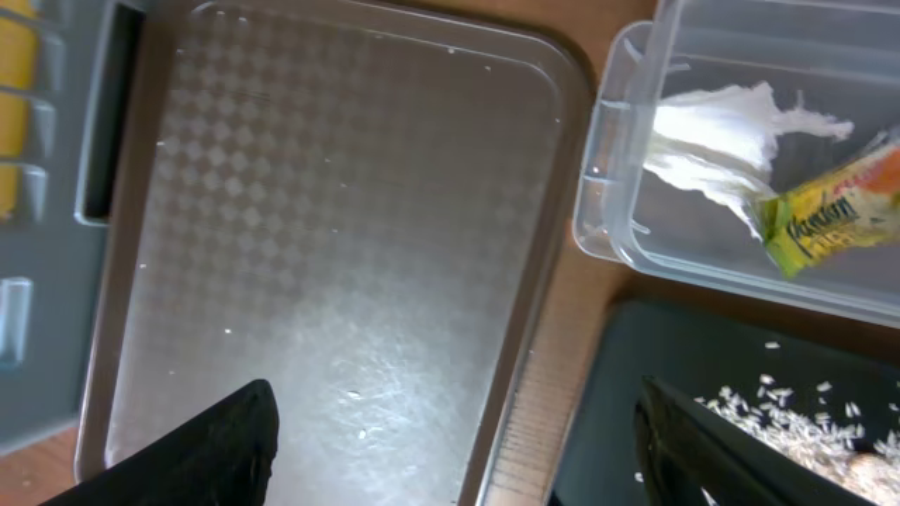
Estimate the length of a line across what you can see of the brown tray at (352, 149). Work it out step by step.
True span ≈ 31.0 cm
Edges: (111, 223), (543, 288)
Span in the image = √((543 − 111)² + (288 − 223)²) = 437 px
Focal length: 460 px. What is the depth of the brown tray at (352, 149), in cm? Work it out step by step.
Distance from the camera = focal length × true span / span in the image = 460 × 31.0 / 437 = 32.6 cm
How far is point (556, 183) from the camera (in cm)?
28.3
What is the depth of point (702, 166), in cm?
24.2
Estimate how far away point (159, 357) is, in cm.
33.9
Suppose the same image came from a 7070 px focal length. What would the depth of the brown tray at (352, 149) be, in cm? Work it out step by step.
Distance from the camera = focal length × true span / span in the image = 7070 × 31.0 / 437 = 501.5 cm
